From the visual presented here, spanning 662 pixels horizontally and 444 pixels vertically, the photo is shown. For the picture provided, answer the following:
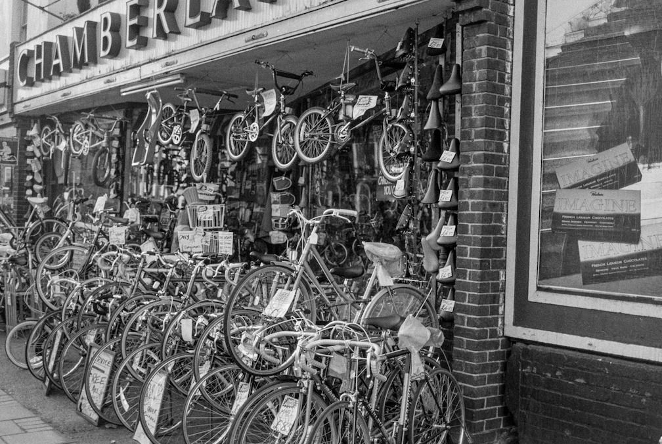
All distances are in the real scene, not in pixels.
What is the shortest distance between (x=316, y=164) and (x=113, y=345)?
4167 millimetres

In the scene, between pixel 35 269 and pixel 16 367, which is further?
pixel 35 269

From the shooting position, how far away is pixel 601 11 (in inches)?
204

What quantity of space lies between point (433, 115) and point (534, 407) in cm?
259

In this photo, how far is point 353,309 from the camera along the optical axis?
580cm

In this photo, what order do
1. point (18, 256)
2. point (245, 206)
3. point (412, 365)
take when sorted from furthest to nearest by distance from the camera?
1. point (245, 206)
2. point (18, 256)
3. point (412, 365)

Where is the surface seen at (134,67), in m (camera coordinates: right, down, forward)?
(-2.93, -2.30, 10.37)

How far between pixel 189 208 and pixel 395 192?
10.1 feet

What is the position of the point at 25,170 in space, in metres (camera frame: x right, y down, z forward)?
(-6.59, -1.11, 14.97)

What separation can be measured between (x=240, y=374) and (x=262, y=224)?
5.27 metres

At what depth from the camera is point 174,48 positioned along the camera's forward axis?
9482 millimetres

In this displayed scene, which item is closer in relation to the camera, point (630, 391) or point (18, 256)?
point (630, 391)

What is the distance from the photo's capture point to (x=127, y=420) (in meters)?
5.97

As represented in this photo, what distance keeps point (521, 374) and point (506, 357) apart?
0.65 ft

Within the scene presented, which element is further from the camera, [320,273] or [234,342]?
[320,273]

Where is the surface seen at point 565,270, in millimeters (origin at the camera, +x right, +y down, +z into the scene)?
(1770, 364, 5326)

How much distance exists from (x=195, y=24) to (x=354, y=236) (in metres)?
3.39

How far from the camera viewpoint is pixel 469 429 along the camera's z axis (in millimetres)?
5468

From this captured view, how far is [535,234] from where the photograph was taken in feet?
18.1

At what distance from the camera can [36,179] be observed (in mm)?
14909

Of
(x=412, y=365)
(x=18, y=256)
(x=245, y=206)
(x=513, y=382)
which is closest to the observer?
(x=412, y=365)

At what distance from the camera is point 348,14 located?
21.9ft

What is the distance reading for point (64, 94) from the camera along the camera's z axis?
41.1 feet
